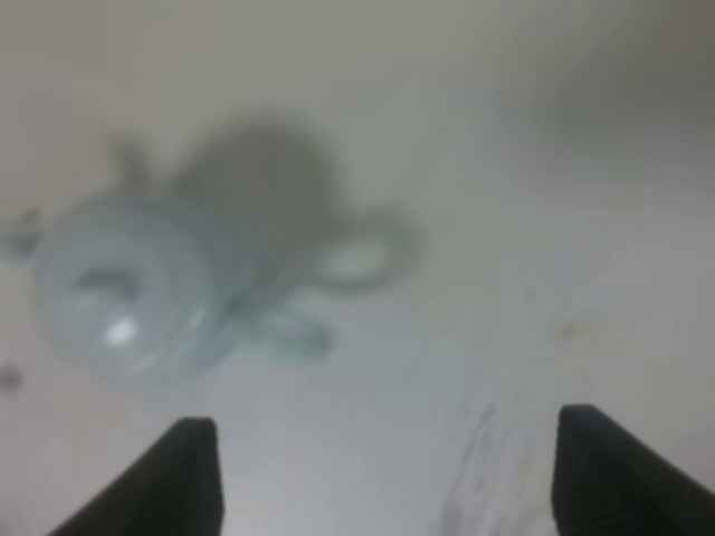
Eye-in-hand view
If I'm looking through this camera, how far away is the spot at (392,207)? Round it.
0.26m
how far the spot at (392,207) from the spot at (491,405)
Round it.
0.09m
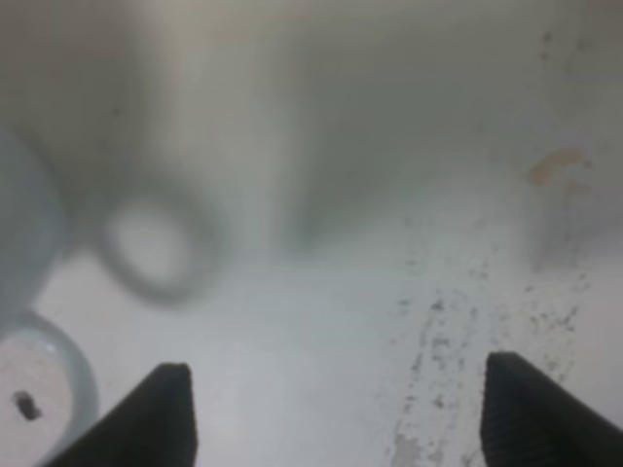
If I'm looking through this camera, how far away is the spot at (117,208)? Round it.
0.16m
how far the spot at (259,256) from the spot at (279,355)
Round it.
0.03m
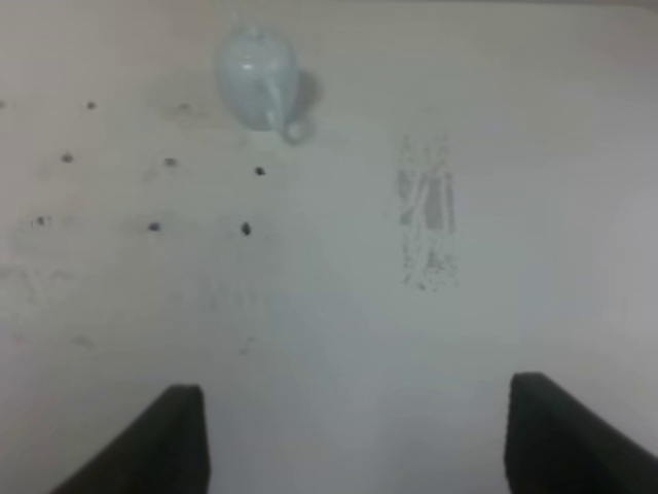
If I'm looking through this camera, how far away is the spot at (142,383)? Round it.
0.40m
how far the spot at (59,21) from the spot at (142,383)
Round it.
0.46m
